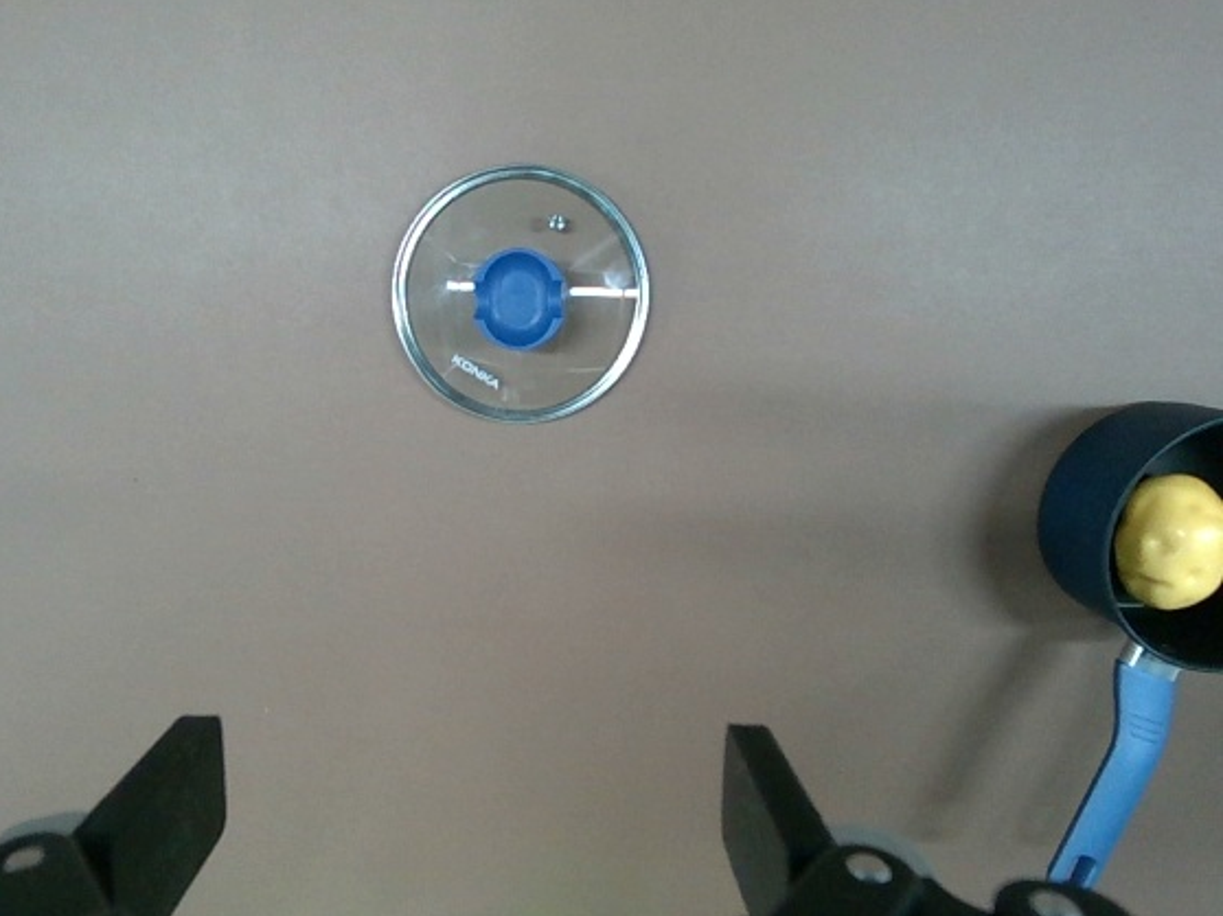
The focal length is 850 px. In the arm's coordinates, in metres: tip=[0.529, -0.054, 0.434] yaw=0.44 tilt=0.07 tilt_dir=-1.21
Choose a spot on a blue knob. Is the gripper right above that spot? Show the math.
Blue knob: at (518, 288)
Where the gripper would land: (517, 444)
Offset right in the picture ≈ 0.005 m
Offset up in the picture ≈ 0.106 m
Picture right, in the arm's axes = (cos(yaw), sin(yaw)) = (cos(0.44), sin(0.44)) = (0.905, 0.426)
Picture up, in the arm's axes = (-sin(yaw), cos(yaw)) = (-0.426, 0.905)
Move = offset right × picture right + offset up × picture up = 0.005 × (0.905, 0.426) + 0.106 × (-0.426, 0.905) = (-0.041, 0.098) m
Goal = tip + move = (0.529, -0.054) + (-0.041, 0.098) = (0.488, 0.044) m
Distance to move = √((-0.041)² + 0.098²) = 0.106 m
Lined up (within 0.02 m)? 0.106 ≥ 0.02, so no
